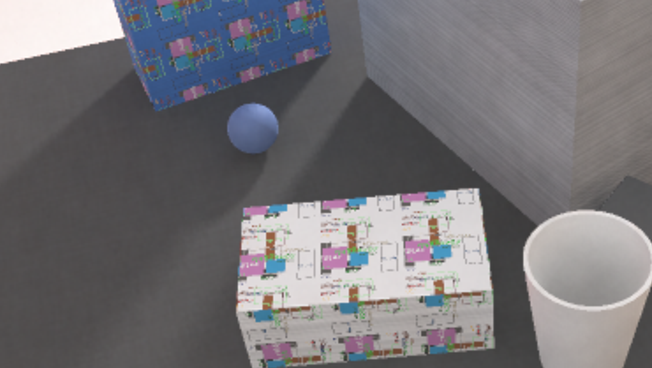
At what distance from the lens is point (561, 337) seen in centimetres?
65.6

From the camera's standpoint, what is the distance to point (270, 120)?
2.875ft

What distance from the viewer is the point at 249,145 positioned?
87.5 cm

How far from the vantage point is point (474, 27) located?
2.465ft

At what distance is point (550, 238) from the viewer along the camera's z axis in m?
0.681

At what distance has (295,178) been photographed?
87.1 centimetres

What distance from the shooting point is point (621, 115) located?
2.365 ft

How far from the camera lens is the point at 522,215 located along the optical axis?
814 mm

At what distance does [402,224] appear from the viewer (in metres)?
0.736
